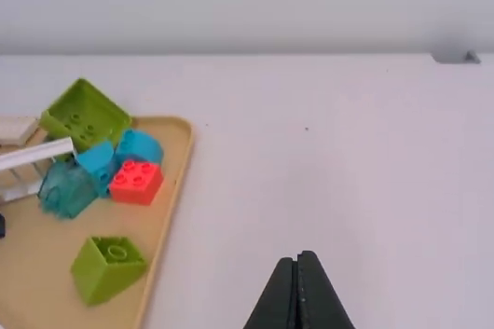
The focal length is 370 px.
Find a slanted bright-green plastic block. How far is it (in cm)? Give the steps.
Position in the image: (107, 269)
Opposite edges: (87, 239), (121, 291)
Apparent size = sqrt((121 - 87)**2 + (291 - 239)**2) = 62 px
True size ~ 4.2 cm
Distance from the camera = focal length * true size / apparent size = 370 * 4.2 / 62 = 25.1 cm
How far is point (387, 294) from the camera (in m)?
0.25
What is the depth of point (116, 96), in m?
0.44
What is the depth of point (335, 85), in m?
0.46
